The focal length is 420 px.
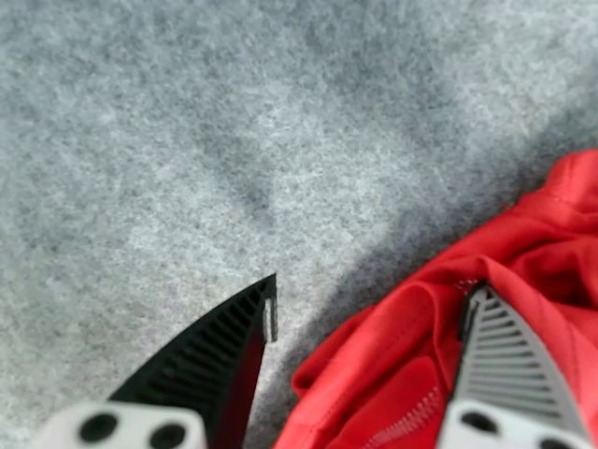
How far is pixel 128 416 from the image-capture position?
71 mm

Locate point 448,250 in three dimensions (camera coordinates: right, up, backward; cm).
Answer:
(4.4, -0.8, -11.8)

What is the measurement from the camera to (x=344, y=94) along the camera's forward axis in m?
0.115

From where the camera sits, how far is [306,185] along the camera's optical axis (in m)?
0.124

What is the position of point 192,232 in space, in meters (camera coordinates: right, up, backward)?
(-0.030, -0.004, -0.129)

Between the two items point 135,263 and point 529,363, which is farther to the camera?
point 135,263

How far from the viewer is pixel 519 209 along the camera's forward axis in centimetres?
11.7

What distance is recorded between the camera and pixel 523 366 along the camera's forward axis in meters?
0.085

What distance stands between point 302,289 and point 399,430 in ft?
0.164

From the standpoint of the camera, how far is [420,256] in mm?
134

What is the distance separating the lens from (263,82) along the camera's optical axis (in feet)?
0.374

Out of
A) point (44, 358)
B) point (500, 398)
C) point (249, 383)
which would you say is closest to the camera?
point (500, 398)

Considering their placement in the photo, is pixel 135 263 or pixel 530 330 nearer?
pixel 530 330

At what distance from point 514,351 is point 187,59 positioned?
104 millimetres

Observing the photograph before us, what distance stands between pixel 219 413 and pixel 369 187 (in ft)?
0.241

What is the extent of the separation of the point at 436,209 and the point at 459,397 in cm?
6.2

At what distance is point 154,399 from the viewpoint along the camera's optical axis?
0.262 feet

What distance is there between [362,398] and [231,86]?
0.322 ft

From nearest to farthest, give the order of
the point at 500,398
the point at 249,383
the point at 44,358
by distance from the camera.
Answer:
the point at 500,398
the point at 249,383
the point at 44,358

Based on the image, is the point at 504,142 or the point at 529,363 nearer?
the point at 529,363

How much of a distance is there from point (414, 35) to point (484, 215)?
0.057 meters

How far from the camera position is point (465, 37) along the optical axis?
11.1 cm

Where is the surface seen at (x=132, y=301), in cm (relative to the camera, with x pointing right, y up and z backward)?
(-5.2, -2.6, -13.8)
